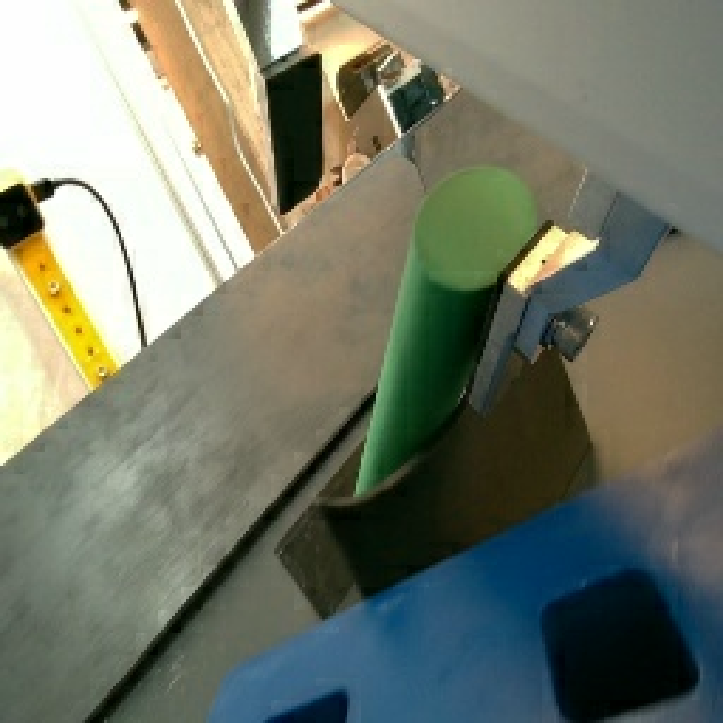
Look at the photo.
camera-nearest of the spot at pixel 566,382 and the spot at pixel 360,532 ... spot at pixel 360,532
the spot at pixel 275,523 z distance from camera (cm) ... 35.6
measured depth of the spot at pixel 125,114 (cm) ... 54.0
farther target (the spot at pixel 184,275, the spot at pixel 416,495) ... spot at pixel 184,275
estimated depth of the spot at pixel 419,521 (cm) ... 15.2
